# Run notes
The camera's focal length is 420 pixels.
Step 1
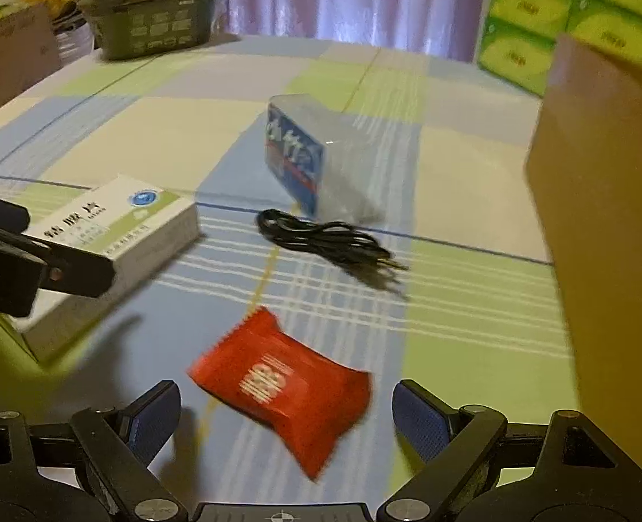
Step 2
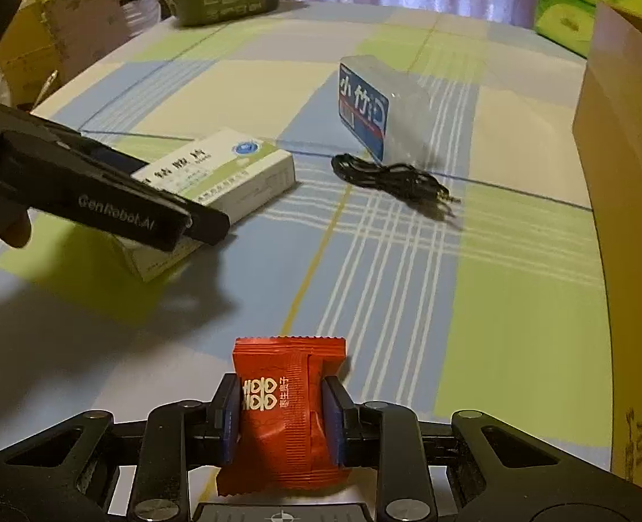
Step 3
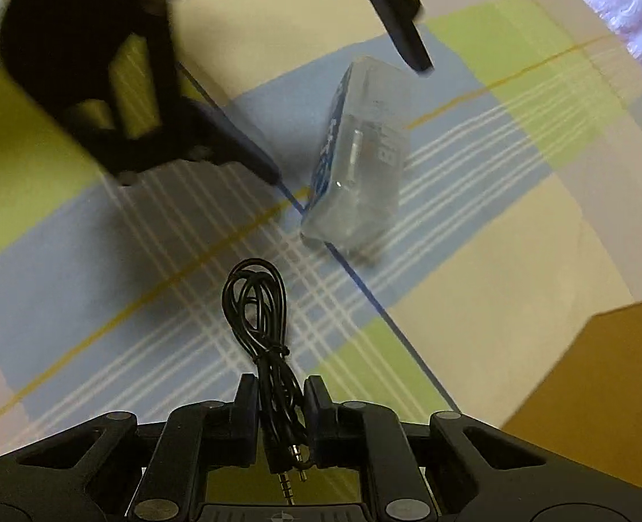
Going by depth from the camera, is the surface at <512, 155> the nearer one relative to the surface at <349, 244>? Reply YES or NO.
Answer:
NO.
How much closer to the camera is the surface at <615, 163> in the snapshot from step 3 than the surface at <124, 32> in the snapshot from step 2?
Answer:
93.7 cm.
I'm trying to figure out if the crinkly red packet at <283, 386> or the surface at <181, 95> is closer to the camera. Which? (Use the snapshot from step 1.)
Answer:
The crinkly red packet at <283, 386>.
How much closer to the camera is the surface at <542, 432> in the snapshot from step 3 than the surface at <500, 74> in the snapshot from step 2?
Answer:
24.5 cm.
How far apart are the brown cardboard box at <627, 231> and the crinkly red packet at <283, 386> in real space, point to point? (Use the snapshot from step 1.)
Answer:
16.0 cm.
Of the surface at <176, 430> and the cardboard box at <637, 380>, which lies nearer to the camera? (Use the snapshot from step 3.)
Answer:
The surface at <176, 430>.
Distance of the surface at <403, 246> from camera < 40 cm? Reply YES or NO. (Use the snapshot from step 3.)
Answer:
YES.
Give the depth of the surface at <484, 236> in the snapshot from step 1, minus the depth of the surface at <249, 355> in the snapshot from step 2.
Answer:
12.4 cm.
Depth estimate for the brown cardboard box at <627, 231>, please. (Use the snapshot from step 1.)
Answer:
15.2 cm.
